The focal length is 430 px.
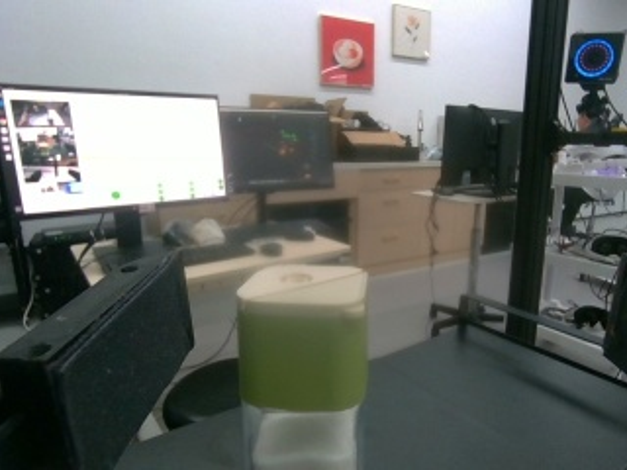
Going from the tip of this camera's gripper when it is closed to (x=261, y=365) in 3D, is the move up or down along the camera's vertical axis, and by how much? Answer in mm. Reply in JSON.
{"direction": "down", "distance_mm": 51}

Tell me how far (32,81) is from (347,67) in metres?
1.979

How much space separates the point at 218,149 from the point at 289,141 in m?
0.308

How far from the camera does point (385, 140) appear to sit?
3054mm

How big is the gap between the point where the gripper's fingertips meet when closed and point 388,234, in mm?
2893

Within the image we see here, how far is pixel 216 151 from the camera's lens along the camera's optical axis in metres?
1.467

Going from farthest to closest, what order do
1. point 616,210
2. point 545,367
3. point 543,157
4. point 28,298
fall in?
1. point 616,210
2. point 28,298
3. point 543,157
4. point 545,367

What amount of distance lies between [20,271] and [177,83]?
1406mm

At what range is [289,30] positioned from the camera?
116.54 inches

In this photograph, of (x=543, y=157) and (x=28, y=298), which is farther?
(x=28, y=298)

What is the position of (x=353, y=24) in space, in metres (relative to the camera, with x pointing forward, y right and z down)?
(3.144, 0.303, -1.566)

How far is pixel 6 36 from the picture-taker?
2.397 metres

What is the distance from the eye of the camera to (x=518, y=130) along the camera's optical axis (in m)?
1.938

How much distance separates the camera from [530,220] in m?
1.329

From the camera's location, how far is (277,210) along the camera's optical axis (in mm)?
2588

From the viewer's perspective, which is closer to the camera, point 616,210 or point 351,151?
point 351,151

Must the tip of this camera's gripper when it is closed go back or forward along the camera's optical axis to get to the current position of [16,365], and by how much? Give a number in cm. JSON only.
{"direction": "back", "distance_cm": 5.4}

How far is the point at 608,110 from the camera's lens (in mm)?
1125

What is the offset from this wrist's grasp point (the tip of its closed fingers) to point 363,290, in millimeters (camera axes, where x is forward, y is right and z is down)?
(87, 3, 18)

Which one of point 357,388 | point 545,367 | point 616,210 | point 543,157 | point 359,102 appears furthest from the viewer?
point 616,210

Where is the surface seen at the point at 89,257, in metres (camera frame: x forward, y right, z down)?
(1.387, -0.692, 0.070)

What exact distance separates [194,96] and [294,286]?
135.1 centimetres

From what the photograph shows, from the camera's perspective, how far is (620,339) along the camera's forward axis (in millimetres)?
83

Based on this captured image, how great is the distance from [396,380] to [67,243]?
2.550 metres

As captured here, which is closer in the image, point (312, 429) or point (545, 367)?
point (312, 429)

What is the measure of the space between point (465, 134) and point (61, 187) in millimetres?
1524

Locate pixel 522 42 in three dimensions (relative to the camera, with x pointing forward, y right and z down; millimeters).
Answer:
(3789, 1946, -1803)
